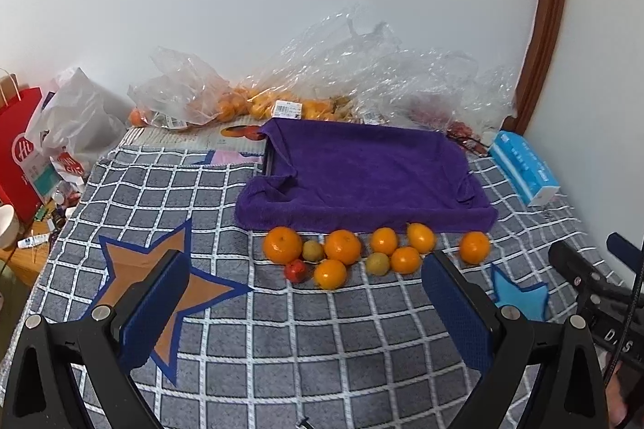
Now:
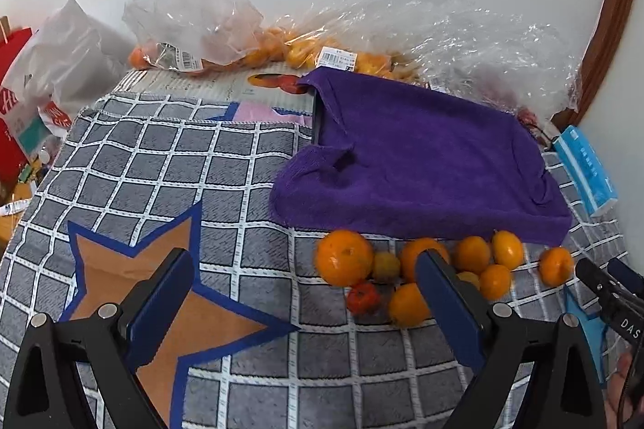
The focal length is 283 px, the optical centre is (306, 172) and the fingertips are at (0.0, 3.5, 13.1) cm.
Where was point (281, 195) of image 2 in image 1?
[241, 209]
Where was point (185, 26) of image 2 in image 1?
[171, 99]
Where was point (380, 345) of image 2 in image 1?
[310, 302]
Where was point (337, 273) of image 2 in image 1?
[276, 254]
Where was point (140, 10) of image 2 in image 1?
[139, 91]
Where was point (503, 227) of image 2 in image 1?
[416, 221]
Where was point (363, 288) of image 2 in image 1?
[296, 264]
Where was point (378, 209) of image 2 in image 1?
[305, 213]
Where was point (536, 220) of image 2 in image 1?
[453, 213]
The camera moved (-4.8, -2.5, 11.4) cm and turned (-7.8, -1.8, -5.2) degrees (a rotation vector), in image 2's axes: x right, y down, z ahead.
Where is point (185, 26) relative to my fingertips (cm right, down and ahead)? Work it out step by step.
Match in image 1: (171, 99)
Lens distortion: too large to triangulate
Depth ≈ 24.4 cm
Right of the camera ≈ -12.5 cm
Down from the camera ≈ -15.1 cm
Offset = (right, down, depth) - fingertips = (-12.5, -15.1, 24.4) - (0.0, 3.5, 13.1) = (-12.5, -18.6, 11.3) cm
Between the fingers? no
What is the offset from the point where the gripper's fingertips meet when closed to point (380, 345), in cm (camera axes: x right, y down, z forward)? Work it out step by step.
Match in image 1: (310, 302)
Lens distortion: too large to triangulate
Depth ≈ 16.1 cm
Right of the camera ≈ 5.0 cm
Down from the camera ≈ 11.8 cm
Offset = (right, down, depth) - fingertips = (5.0, 11.8, 16.1) - (0.0, 3.5, 13.1) = (5.0, 8.3, 3.0) cm
Between the fingers? no
